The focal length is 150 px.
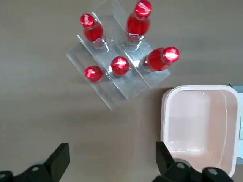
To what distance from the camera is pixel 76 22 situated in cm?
56.4

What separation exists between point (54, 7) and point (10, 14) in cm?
17.2

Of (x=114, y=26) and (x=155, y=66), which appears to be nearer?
(x=155, y=66)

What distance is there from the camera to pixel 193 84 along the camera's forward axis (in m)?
0.590

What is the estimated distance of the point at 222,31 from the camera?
22.18 inches

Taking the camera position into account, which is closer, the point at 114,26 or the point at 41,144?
the point at 114,26

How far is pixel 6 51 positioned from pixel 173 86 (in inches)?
26.75

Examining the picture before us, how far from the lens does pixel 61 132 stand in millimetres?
614

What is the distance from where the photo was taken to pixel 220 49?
57.2 cm

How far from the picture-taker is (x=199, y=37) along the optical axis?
56.7 cm

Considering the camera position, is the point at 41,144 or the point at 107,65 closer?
the point at 107,65

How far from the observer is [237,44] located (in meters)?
0.569

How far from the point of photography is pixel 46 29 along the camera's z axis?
0.567 meters

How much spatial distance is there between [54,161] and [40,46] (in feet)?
1.927

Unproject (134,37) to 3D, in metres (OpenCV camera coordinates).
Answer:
(0.030, -0.128, 0.346)

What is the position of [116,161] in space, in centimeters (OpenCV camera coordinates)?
(-2.4, 30.0, 62.6)

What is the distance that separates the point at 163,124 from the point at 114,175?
33.1 centimetres
